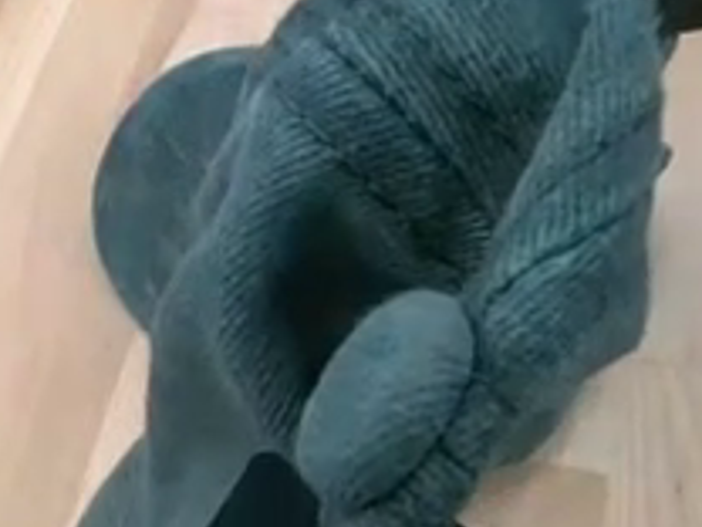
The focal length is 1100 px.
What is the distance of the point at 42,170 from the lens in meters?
0.491

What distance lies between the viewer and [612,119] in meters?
0.085

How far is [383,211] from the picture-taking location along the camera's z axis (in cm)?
9.9

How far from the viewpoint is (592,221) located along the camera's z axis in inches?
3.27

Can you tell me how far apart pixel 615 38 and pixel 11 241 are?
0.421 meters

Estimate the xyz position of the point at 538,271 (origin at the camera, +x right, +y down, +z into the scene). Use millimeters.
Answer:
(13, 1, 81)

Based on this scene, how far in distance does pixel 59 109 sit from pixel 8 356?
0.130 metres

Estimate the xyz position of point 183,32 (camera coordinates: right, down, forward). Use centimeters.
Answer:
(-8.1, -11.1, 52.5)

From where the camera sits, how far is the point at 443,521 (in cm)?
7.8

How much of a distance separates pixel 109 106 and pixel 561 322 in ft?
1.480

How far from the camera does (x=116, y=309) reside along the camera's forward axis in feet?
1.467

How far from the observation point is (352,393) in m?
0.083

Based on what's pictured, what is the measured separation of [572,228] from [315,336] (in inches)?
1.13

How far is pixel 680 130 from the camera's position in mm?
464

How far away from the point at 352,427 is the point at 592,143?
2.8cm

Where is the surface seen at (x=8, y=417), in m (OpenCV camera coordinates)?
(-0.138, 0.062, 0.426)

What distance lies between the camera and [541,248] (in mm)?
82
